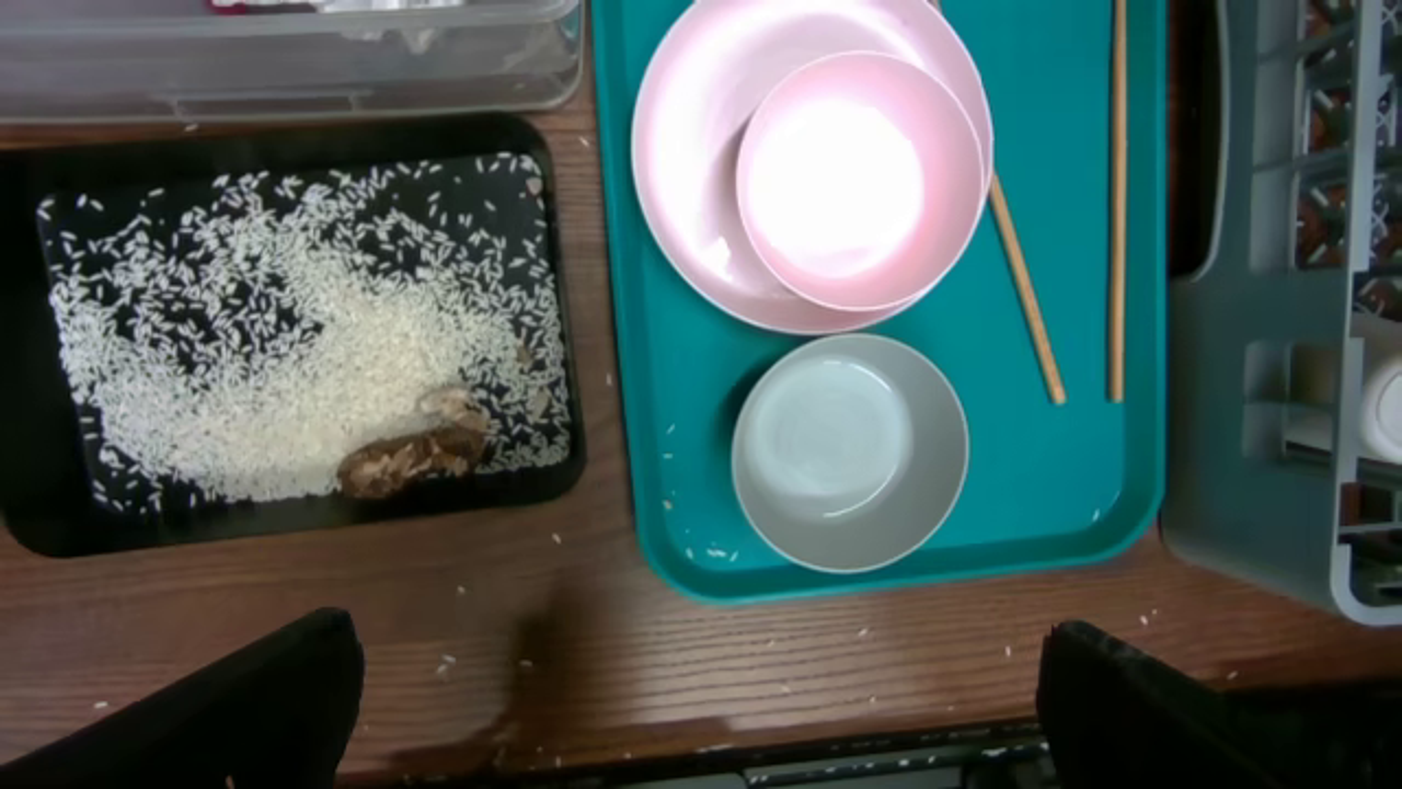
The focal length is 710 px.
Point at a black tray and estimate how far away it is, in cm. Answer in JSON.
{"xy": [64, 502], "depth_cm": 36.1}
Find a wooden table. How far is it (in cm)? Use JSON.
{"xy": [548, 636], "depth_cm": 39.9}
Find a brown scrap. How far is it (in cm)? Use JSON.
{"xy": [412, 456], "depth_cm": 36.5}
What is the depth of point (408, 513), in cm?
36.8
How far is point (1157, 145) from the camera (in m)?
0.387
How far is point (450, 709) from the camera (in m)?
0.398
